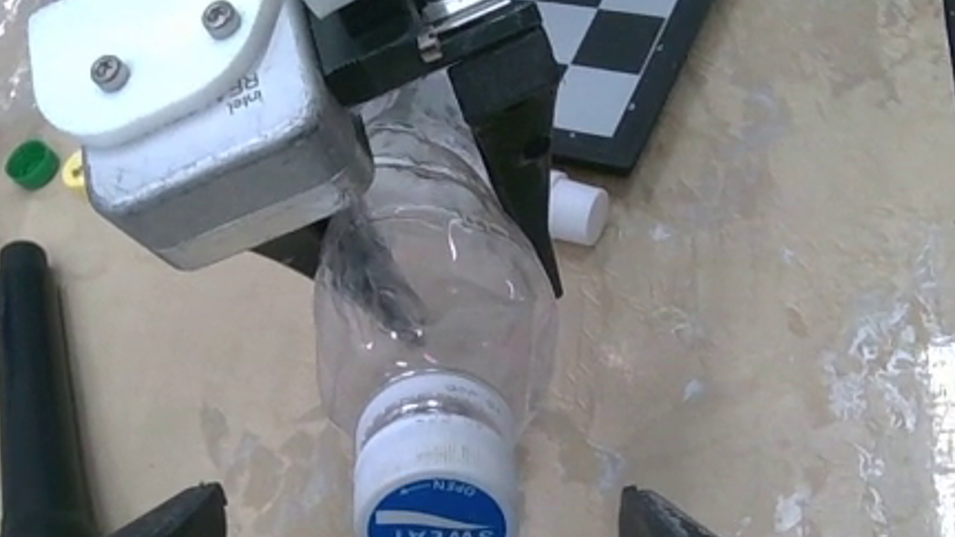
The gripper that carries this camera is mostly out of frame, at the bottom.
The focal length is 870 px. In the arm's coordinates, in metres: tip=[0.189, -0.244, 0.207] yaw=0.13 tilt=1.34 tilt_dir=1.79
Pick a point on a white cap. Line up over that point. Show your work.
White cap: at (436, 469)
Spot straight below the gripper: (426, 519)
Error right in the image ≈ 0.003 m
Error up in the image ≈ 0.008 m
Image right, in the arm's axes = (cos(yaw), sin(yaw)) = (cos(0.13), sin(0.13)) = (0.992, 0.130)
Image up, in the arm's axes = (-sin(yaw), cos(yaw)) = (-0.130, 0.992)
Move = error right × image right + error up × image up = 0.003 × (0.992, 0.130) + 0.008 × (-0.130, 0.992) = (0.002, 0.008) m
New position = tip + move = (0.189, -0.244) + (0.002, 0.008) = (0.191, -0.236) m
Length of the move = √(0.002² + 0.008²) = 0.008 m
Lined up before moving (within 0.02 m)? 0.008 < 0.02, so yes
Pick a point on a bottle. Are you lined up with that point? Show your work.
Bottle: at (436, 303)
Spot straight below the gripper: (426, 519)
Error right in the image ≈ -0.002 m
Error up in the image ≈ 0.049 m
Image right, in the arm's axes = (cos(yaw), sin(yaw)) = (cos(0.13), sin(0.13)) = (0.992, 0.130)
Image up, in the arm's axes = (-sin(yaw), cos(yaw)) = (-0.130, 0.992)
Move = error right × image right + error up × image up = -0.002 × (0.992, 0.130) + 0.049 × (-0.130, 0.992) = (-0.008, 0.048) m
New position = tip + move = (0.189, -0.244) + (-0.008, 0.048) = (0.181, -0.196) m
Length of the move = √((-0.008)² + 0.048²) = 0.049 m
Lined up (within 0.02 m)? 0.049 ≥ 0.02, so no
